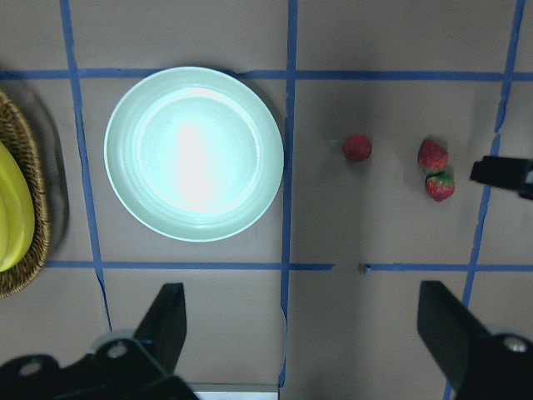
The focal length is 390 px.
Prompt: Should the TCP slide left or right to align with the plate located at (193, 147)?
a: right
b: left
Response: b

Prompt: how far forward along the gripper's pointing direction is the plate located at (193, 147) relative to the finger tips
a: 8.0 inches
b: 11.5 inches
c: 16.6 inches
Response: b

Prompt: Gripper-frame vertical error to the plate located at (193, 147)?
a: up: 1.4 inches
b: down: 1.4 inches
Response: a

